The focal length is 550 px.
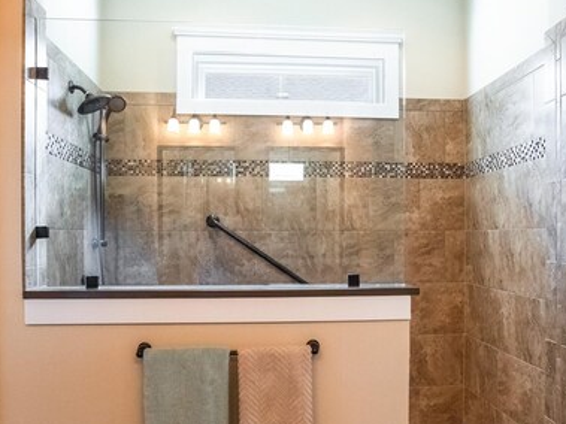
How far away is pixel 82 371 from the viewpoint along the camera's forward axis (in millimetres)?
1991

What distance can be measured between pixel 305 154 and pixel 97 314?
1044 mm

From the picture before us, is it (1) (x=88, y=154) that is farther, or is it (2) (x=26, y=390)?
(1) (x=88, y=154)

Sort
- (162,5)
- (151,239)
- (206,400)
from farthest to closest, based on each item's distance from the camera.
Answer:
(162,5) → (151,239) → (206,400)

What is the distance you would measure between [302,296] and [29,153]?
44.9 inches

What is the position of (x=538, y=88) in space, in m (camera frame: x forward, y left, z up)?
(2.51, -1.19, 0.57)

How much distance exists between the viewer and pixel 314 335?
2010 mm

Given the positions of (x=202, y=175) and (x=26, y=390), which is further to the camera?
(x=202, y=175)

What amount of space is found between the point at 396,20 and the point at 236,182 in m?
1.83

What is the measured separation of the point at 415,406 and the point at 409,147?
1630 mm

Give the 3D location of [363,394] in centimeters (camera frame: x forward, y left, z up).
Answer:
(201, -30, -68)

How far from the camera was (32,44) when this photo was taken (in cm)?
208

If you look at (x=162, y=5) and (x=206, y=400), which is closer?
(x=206, y=400)

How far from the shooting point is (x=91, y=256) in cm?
225

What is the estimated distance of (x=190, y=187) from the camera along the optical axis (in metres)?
2.37

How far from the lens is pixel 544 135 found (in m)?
2.49

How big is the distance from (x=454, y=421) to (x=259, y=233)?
2014mm

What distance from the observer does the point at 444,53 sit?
3.48 metres

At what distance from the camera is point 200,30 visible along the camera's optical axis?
115 inches

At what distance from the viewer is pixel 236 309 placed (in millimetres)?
2007

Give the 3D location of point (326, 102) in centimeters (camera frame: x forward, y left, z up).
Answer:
(238, -19, 48)

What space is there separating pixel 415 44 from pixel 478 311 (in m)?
1.71

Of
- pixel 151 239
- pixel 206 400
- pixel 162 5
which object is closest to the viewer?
pixel 206 400
